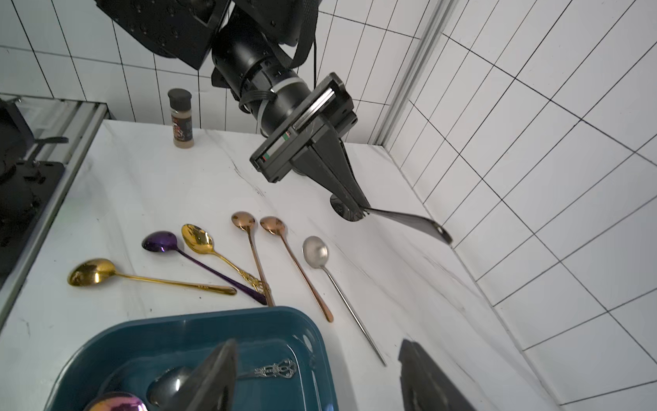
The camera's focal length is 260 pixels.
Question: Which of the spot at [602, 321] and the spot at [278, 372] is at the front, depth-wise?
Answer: the spot at [278, 372]

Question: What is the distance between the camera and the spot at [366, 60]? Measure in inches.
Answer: 26.4in

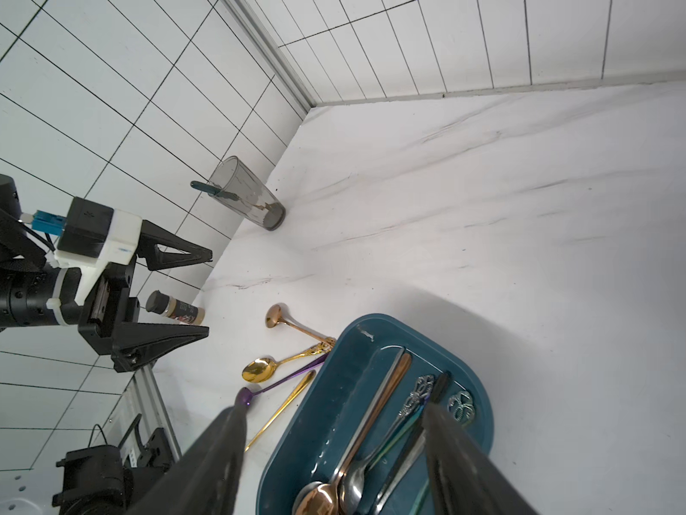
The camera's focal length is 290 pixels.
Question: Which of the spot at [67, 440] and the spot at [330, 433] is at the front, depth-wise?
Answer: the spot at [330, 433]

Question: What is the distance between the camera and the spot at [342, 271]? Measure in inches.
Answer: 17.7in

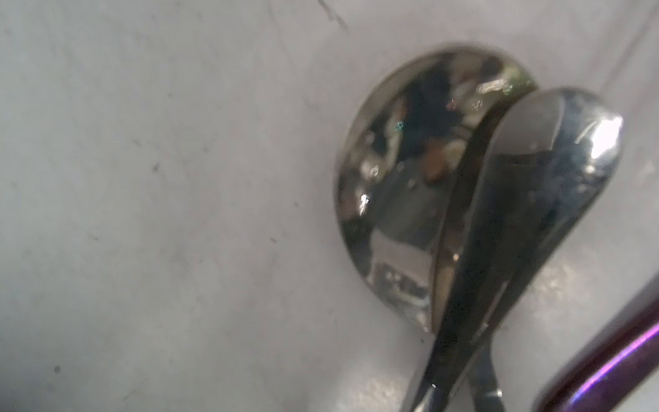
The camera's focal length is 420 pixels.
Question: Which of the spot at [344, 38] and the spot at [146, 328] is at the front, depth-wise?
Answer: the spot at [344, 38]

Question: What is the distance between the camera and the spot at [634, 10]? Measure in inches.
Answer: 2.4in

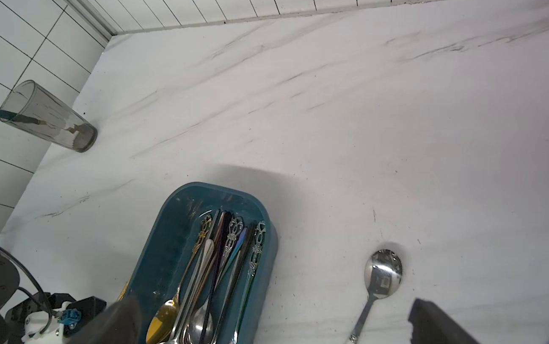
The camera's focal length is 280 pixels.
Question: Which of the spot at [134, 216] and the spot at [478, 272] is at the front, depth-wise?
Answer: the spot at [478, 272]

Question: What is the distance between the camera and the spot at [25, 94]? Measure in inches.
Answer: 19.5in

